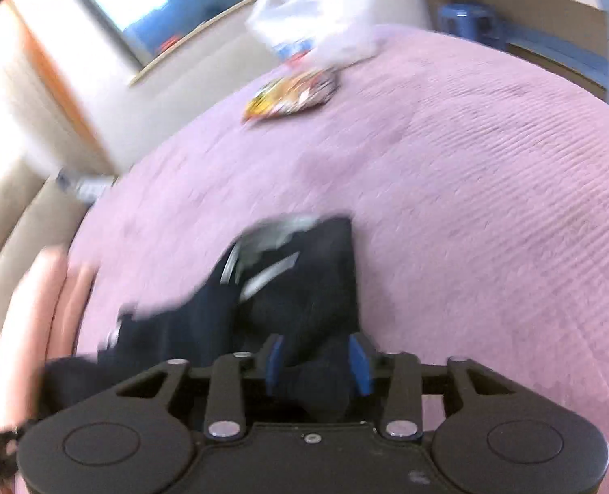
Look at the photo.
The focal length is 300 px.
Input: Measured from the camera, is point (538, 162) farther than point (122, 389)?
Output: Yes
Input: Tell me how far into the scene point (274, 196) sits, measured from the camera.
Output: 51.8 cm
Input: By how much does the camera's distance to point (147, 303) exceed its distance to point (546, 385)?
Output: 35.6 cm
